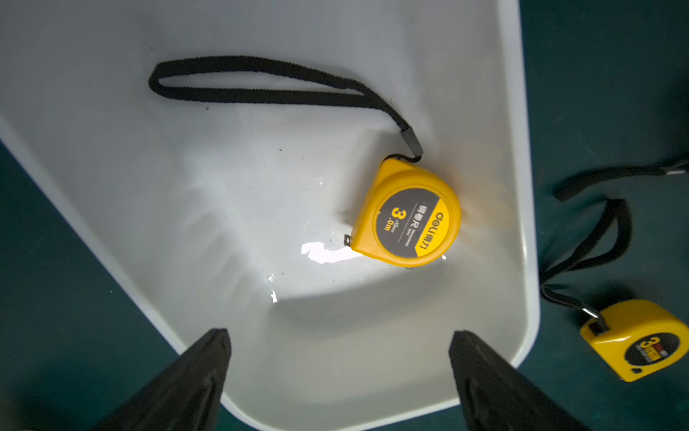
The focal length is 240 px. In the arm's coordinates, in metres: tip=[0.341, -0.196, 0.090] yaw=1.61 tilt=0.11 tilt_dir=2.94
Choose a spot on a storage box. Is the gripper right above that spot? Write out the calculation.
Storage box: at (522, 149)
Spot straight below the gripper: (338, 245)
Gap right in the image ≈ 0.065 m
Gap up in the image ≈ 0.069 m
Image right, in the arm's axes = (cos(yaw), sin(yaw)) = (cos(1.61), sin(1.61)) = (-0.039, 0.999)
Image up, in the arm's axes = (-sin(yaw), cos(yaw)) = (-0.999, -0.039)
Move = gap right · image right + gap up · image up = 0.065 · (-0.039, 0.999) + 0.069 · (-0.999, -0.039) = (-0.071, 0.062) m
New position = tip + move = (0.341, -0.196) + (-0.071, 0.062) = (0.270, -0.134) m
Distance to move = √((-0.071)² + 0.062²) = 0.094 m
Lined up (within 0.02 m)? 0.094 ≥ 0.02, so no
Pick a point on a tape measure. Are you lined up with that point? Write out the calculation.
Tape measure: at (408, 214)
Spot straight below the gripper: (338, 245)
Gap right in the image ≈ 0.038 m
Gap up in the image ≈ 0.031 m
Image right, in the arm's axes = (cos(yaw), sin(yaw)) = (cos(1.61), sin(1.61)) = (-0.039, 0.999)
Image up, in the arm's axes = (-sin(yaw), cos(yaw)) = (-0.999, -0.039)
Move = gap right · image right + gap up · image up = 0.038 · (-0.039, 0.999) + 0.031 · (-0.999, -0.039) = (-0.032, 0.037) m
New position = tip + move = (0.341, -0.196) + (-0.032, 0.037) = (0.309, -0.159) m
Distance to move = √((-0.032)² + 0.037²) = 0.049 m
Lined up (within 0.02 m)? 0.049 ≥ 0.02, so no
